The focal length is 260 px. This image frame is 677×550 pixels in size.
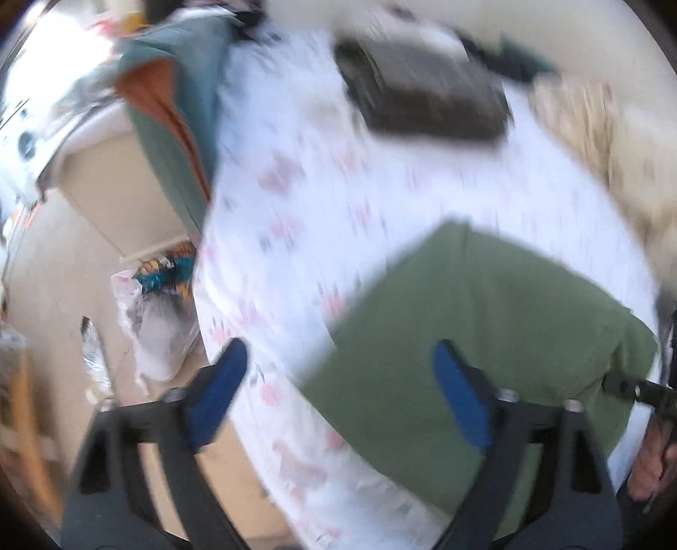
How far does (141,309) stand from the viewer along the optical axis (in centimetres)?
54.1

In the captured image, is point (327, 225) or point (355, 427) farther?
point (327, 225)

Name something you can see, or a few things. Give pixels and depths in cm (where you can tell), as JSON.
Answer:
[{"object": "beige blanket", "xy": [613, 140]}, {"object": "green pants", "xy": [486, 330], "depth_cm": 22.8}, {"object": "plastic bag", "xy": [165, 321], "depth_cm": 55.1}, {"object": "white floral bed sheet", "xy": [295, 169], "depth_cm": 31.4}]

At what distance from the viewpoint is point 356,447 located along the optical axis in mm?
175

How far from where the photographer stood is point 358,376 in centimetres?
20.2

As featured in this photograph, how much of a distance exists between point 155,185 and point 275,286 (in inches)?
17.30

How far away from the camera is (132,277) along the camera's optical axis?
21.11 inches

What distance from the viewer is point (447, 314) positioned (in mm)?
237

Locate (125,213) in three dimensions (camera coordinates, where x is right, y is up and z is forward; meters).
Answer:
(-0.522, 0.142, 0.462)

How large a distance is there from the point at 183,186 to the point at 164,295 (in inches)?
17.73

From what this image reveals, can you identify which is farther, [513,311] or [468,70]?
[468,70]

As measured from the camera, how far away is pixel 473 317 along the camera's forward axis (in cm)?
23.7

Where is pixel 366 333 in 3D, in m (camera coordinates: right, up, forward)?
(0.023, -0.053, 0.223)

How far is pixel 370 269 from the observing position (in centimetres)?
26.5

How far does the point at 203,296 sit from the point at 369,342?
8.00 inches

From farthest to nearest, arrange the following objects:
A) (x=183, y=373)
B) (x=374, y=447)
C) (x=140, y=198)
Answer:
(x=183, y=373), (x=140, y=198), (x=374, y=447)

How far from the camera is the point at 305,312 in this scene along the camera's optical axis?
9.24 inches

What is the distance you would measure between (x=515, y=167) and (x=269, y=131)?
0.452m
